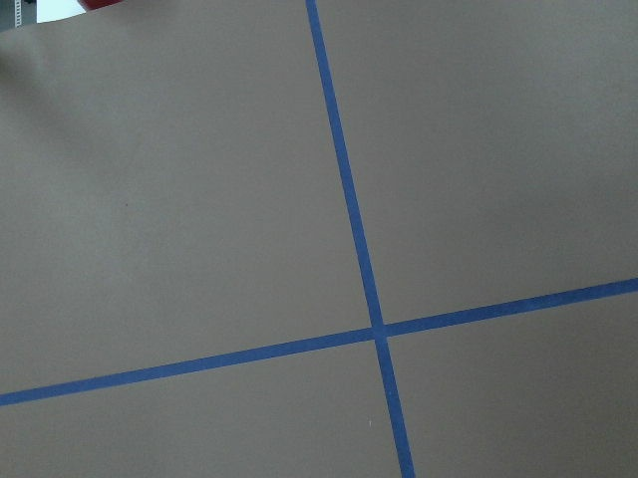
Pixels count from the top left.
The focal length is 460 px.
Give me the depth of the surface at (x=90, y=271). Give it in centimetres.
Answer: I'd say 42.7 cm.
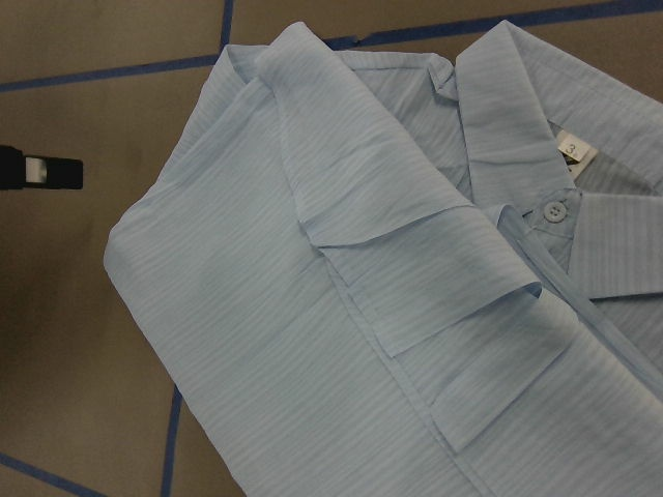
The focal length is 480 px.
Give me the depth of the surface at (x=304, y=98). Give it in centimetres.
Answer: I'd say 36.4 cm.
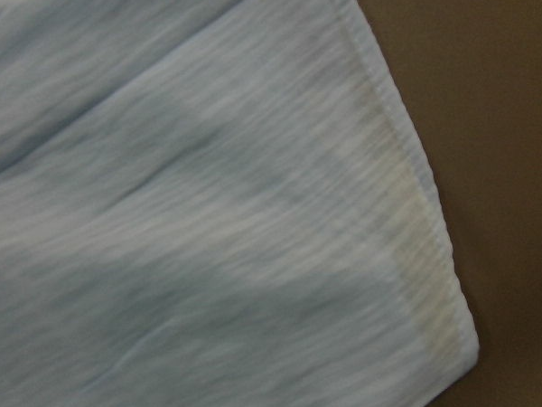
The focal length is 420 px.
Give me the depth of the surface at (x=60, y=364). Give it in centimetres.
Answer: I'd say 13.6 cm.
